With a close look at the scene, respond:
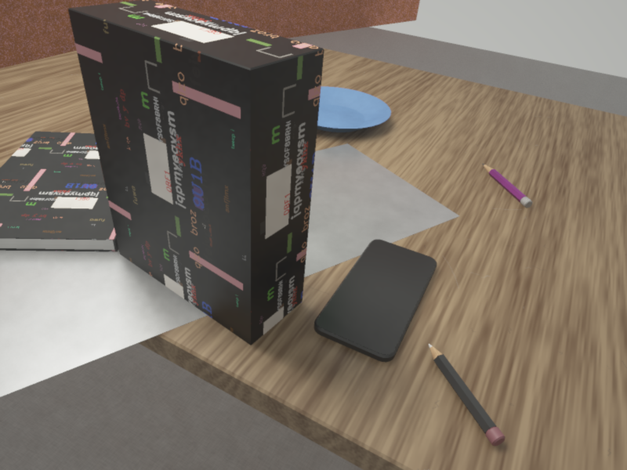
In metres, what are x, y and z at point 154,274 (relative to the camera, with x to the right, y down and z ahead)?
(-0.147, 0.037, 0.433)

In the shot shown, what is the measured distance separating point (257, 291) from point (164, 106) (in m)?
0.146

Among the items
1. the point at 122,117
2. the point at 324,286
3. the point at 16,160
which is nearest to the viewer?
the point at 122,117

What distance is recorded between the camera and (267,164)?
29.8cm

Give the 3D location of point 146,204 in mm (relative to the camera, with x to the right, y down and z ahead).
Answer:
(-137, -25, 384)

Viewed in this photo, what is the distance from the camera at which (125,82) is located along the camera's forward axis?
32.7 centimetres

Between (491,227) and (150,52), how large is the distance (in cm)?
41.9

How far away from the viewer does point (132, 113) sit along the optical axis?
0.339 metres

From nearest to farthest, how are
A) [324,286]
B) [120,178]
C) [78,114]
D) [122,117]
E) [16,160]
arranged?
[122,117] → [120,178] → [324,286] → [16,160] → [78,114]

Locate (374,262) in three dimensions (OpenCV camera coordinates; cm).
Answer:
(6.1, 2.8, 46.8)

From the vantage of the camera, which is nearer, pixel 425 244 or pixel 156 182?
pixel 156 182

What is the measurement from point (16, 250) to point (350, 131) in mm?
485

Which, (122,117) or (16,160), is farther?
(16,160)

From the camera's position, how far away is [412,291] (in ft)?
1.435

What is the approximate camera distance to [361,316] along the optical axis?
1.335 feet

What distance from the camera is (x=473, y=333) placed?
1.352 feet

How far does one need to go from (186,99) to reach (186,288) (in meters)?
0.176

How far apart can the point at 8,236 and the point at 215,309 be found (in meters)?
0.224

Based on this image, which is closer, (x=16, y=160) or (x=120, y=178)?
(x=120, y=178)

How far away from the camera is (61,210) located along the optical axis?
48.7 centimetres

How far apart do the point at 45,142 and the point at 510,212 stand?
0.598 metres

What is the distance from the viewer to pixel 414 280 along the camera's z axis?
17.76 inches

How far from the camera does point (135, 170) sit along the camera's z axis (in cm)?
37.1
